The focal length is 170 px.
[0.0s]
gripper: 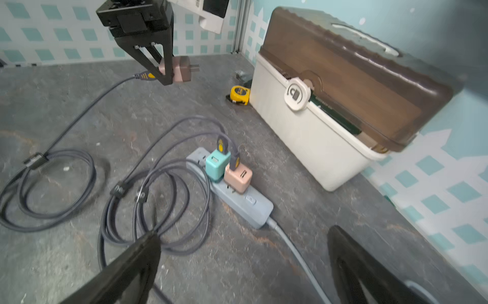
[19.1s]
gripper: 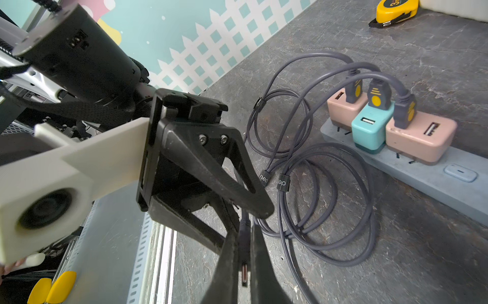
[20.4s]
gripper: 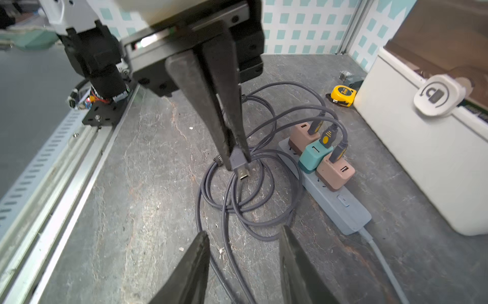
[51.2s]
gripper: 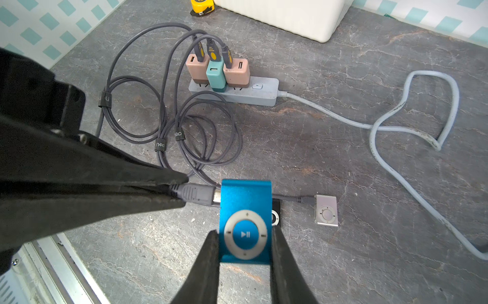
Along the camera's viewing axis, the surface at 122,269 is 27.0 centimetres out.
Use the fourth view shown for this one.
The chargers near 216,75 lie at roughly 28.5 centimetres from the camera.
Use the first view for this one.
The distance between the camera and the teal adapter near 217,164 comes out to 26.4 centimetres.
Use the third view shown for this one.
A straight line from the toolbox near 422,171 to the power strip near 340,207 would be 17.4 centimetres long.
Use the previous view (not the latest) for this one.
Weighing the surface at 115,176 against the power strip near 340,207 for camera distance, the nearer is the power strip near 340,207.
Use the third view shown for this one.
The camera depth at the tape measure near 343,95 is 43.5 centimetres.
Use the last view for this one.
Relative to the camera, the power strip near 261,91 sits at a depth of 31.4 centimetres.
